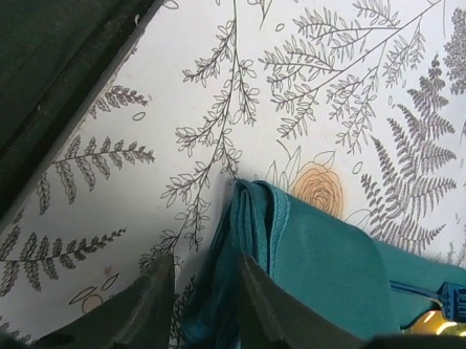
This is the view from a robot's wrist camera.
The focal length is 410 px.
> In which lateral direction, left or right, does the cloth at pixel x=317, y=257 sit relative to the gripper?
right
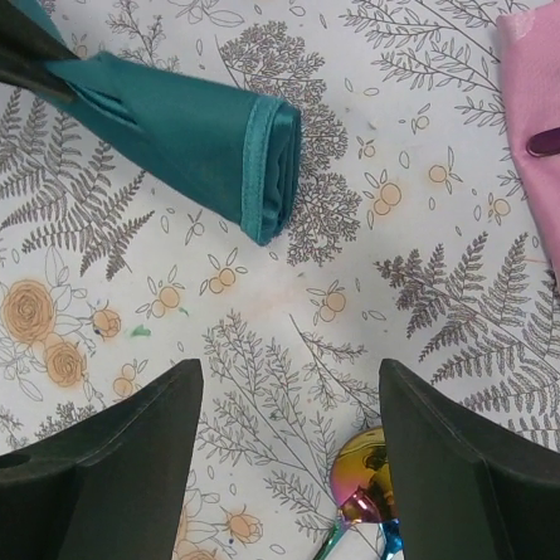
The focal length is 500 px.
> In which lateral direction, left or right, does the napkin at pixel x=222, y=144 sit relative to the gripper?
left
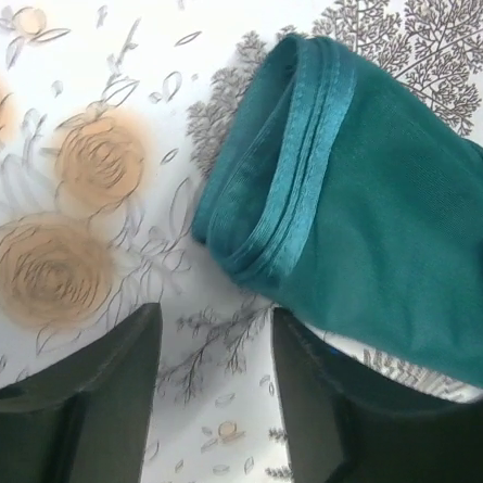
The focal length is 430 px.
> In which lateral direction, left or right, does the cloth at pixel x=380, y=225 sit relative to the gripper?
right
